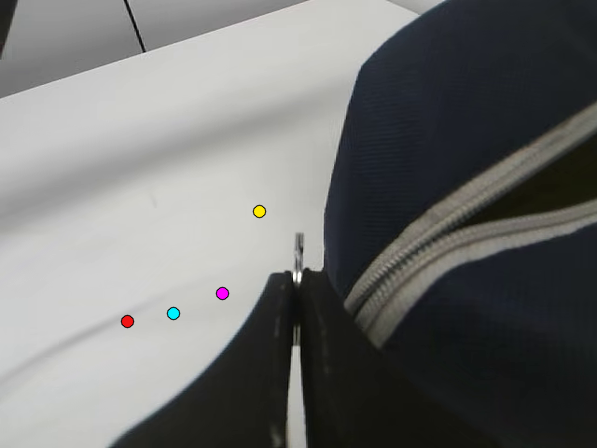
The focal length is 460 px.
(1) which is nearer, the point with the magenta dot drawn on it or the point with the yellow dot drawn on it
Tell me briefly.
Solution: Going with the point with the magenta dot drawn on it.
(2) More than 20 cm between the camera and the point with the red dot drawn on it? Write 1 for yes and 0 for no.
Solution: 1
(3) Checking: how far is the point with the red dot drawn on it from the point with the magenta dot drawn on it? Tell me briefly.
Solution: The distance is about 6.8 cm.
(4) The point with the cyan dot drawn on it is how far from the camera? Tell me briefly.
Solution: Looks like 32.3 cm.
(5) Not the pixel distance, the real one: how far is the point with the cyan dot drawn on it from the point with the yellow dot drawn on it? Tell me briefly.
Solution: Somewhere around 11.1 cm.
